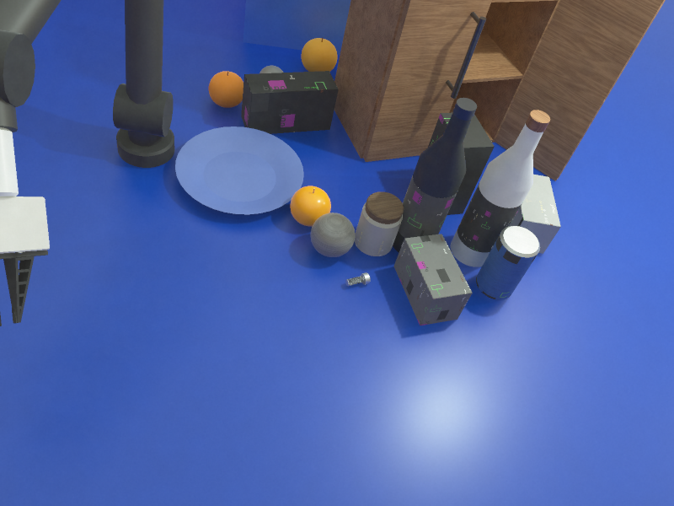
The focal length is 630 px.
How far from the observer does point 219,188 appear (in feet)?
3.686

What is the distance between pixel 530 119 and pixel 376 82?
32.3 centimetres

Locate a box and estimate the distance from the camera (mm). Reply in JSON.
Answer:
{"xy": [431, 279], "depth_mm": 980}

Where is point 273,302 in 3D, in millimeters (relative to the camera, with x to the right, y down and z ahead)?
(-99, 77, 992)

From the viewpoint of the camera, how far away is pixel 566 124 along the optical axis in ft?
4.018

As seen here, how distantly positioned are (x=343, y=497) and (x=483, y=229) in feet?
1.577

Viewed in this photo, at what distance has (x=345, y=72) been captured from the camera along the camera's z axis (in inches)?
49.07

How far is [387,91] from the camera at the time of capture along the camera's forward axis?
1116mm

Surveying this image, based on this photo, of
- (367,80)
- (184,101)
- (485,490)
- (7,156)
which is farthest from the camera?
(184,101)

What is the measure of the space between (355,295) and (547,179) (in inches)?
17.65

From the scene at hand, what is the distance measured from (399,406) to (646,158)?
2.949ft

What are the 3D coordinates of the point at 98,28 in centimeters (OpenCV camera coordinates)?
(-51.5, -48.6, 137.3)

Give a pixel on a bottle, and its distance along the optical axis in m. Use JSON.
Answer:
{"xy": [499, 195], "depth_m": 0.987}

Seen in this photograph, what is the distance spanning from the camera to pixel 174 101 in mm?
1260

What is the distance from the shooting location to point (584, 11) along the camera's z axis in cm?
109.6

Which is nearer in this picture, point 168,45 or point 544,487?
point 544,487

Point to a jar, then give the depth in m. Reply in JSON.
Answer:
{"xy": [378, 223], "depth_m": 1.027}

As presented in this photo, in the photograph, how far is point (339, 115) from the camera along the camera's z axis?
51.53 inches

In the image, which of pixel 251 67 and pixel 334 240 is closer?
pixel 334 240

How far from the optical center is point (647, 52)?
174.3 centimetres
